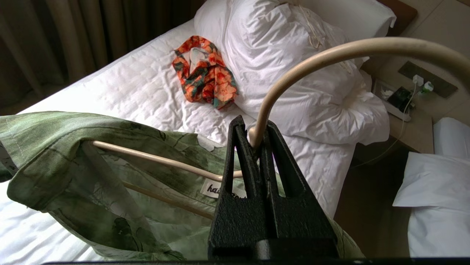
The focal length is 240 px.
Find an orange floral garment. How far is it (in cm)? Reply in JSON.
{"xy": [204, 74], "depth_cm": 105.4}
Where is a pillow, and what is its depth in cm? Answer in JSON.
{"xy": [362, 17], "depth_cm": 124.4}
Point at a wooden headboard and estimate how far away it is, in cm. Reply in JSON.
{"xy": [405, 12], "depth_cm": 126.8}
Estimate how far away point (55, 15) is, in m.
1.39
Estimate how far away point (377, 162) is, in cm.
183.1
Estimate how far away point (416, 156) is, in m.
1.38
